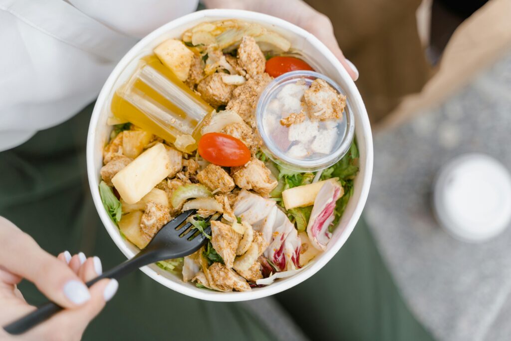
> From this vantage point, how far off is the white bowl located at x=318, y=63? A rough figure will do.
About 40 cm
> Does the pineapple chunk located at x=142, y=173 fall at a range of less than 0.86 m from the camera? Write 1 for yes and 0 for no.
1
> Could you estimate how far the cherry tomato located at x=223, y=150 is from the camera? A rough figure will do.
About 36 cm
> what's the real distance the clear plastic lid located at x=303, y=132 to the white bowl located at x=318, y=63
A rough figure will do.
About 5 cm
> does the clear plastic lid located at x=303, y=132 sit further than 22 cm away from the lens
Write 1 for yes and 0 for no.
1
